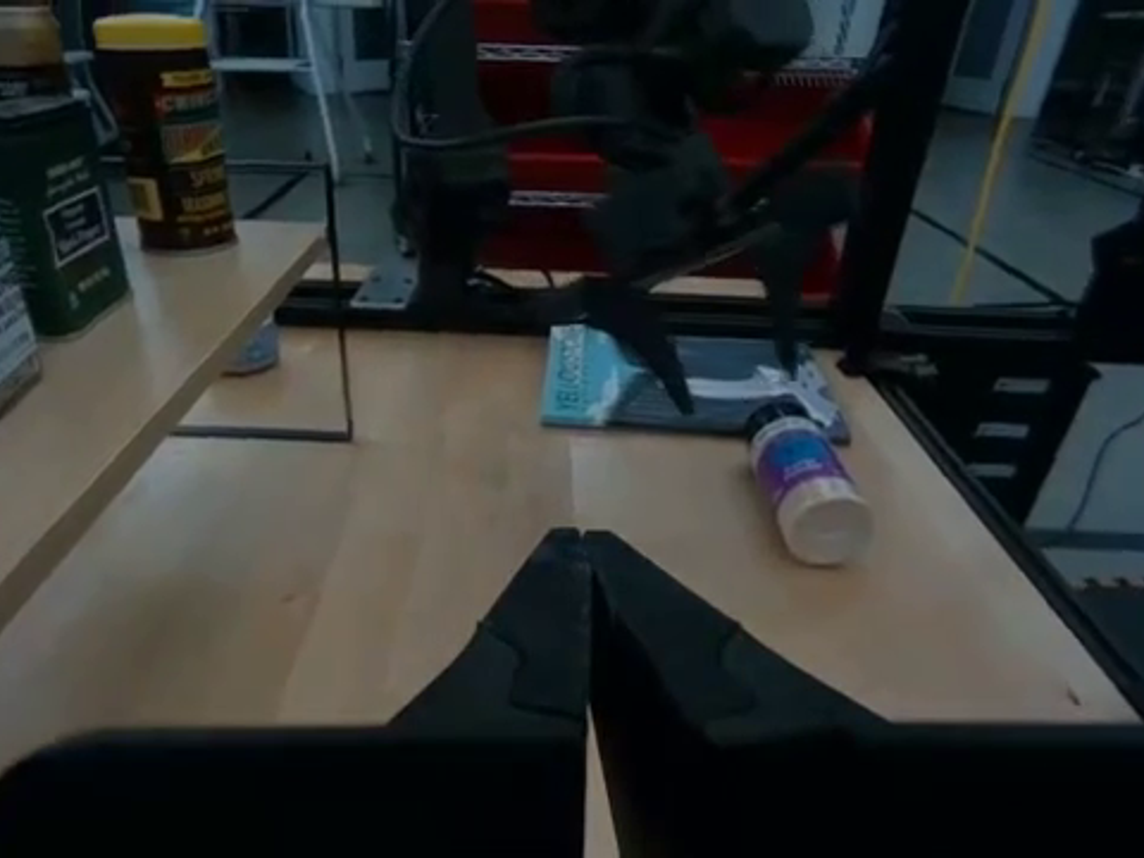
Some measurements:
I'm curious how wide the white-lidded jar seen at (806, 485) is.
Answer: 43 mm
The white-lidded jar seen at (806, 485) is how far from the camera?
Answer: 415 mm
